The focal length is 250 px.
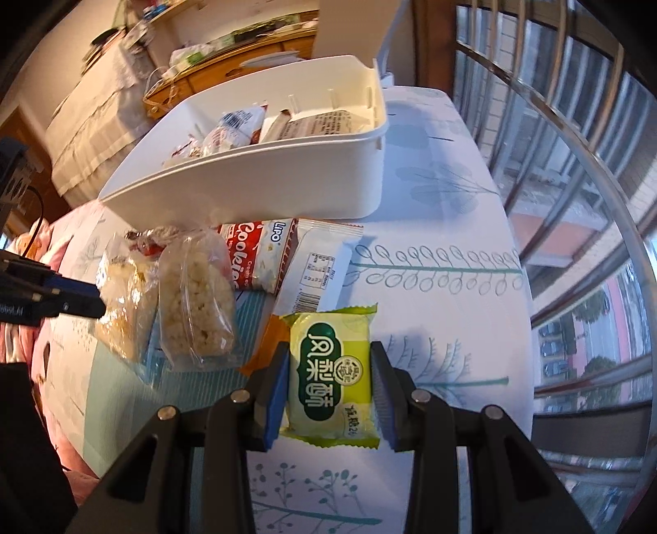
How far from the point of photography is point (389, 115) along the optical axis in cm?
28.7

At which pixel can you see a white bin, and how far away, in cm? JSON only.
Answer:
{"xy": [267, 181], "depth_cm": 16.6}

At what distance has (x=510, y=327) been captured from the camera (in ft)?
0.479

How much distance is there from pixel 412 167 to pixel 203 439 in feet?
0.880

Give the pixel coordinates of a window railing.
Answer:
(575, 206)

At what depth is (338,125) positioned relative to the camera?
8.16 inches

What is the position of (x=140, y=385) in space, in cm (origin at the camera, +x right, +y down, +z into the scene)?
(-17.9, 9.7, 17.4)

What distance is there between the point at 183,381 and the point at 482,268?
25.6cm

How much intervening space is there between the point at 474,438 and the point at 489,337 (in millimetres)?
106

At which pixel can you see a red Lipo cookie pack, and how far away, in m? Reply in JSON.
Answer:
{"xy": [255, 255], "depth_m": 0.187}

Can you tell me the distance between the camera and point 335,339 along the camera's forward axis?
0.109 m

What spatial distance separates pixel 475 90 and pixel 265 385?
0.829 m

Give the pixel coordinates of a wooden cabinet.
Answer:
(230, 70)

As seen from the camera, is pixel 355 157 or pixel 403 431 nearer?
pixel 403 431

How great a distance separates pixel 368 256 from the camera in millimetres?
190

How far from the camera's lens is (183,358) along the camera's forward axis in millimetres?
153

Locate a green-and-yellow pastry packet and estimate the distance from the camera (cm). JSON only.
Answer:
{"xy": [331, 380], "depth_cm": 10.1}

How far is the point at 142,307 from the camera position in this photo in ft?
0.594

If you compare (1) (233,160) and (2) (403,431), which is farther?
(1) (233,160)

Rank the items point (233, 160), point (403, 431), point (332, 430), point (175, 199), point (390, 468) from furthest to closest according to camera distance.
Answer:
point (175, 199)
point (233, 160)
point (390, 468)
point (332, 430)
point (403, 431)

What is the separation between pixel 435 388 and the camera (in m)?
0.139

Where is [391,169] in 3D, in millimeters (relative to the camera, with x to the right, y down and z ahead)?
(64, -115, 231)

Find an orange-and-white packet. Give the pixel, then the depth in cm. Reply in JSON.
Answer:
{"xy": [312, 271], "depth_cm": 16.9}
